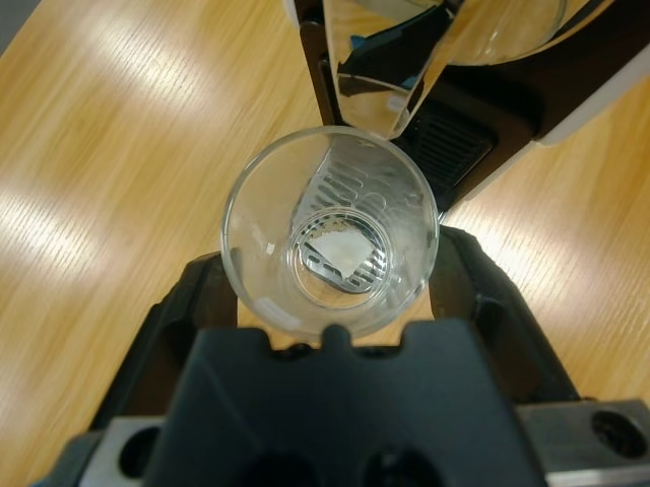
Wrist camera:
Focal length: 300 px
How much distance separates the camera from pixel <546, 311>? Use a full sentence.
Measured from the camera, pixel <546, 311> is 7.9 in away.
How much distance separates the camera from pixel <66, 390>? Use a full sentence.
Measured from the camera, pixel <66, 390> is 8.7 in away.
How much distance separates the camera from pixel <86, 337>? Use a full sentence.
Measured from the camera, pixel <86, 337> is 8.8 in away.
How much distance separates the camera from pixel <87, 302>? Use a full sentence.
Measured from the camera, pixel <87, 302> is 8.9 in away.
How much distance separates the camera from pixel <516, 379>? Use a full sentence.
Measured from the camera, pixel <516, 379> is 2.7 in away.
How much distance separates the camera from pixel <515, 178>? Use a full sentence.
Measured from the camera, pixel <515, 178> is 8.3 in away.
